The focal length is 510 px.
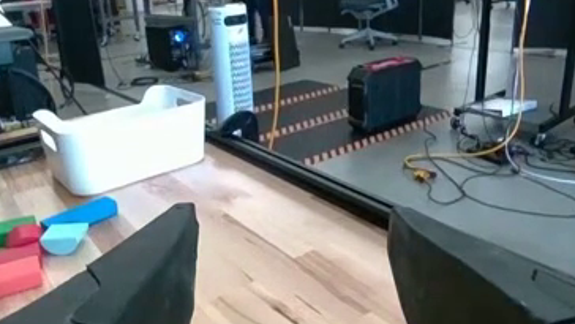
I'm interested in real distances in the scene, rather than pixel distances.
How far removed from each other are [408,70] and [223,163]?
10.073ft

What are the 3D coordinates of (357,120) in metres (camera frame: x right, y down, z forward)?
(0.476, -0.287, 3.574)

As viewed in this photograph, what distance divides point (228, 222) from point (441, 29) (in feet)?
16.18

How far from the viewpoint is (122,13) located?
510.2 cm

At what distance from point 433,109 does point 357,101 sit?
66.4 cm

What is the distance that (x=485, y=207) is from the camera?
2.49 meters

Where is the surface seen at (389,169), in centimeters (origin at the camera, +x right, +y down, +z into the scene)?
(56.9, 4.1, 296.1)

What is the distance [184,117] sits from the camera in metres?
0.64

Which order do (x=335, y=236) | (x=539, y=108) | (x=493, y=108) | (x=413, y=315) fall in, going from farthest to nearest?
(x=539, y=108), (x=493, y=108), (x=335, y=236), (x=413, y=315)

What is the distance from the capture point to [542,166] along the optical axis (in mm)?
2882

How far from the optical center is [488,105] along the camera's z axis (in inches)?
131.11

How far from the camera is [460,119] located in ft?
11.59

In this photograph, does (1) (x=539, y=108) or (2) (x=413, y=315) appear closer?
(2) (x=413, y=315)

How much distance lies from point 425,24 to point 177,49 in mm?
2462

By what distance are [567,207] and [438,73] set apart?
246.8 centimetres

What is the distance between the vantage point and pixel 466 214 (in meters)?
2.43

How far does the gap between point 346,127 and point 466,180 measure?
1102mm

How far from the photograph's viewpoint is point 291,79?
5026 millimetres

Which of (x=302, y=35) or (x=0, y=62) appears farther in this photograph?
(x=302, y=35)

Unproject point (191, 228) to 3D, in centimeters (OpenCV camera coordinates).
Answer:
(-1.9, 1.3, 10.1)

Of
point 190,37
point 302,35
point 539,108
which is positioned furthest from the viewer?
point 302,35

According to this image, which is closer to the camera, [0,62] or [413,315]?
[413,315]

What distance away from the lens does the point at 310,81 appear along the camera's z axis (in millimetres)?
4921
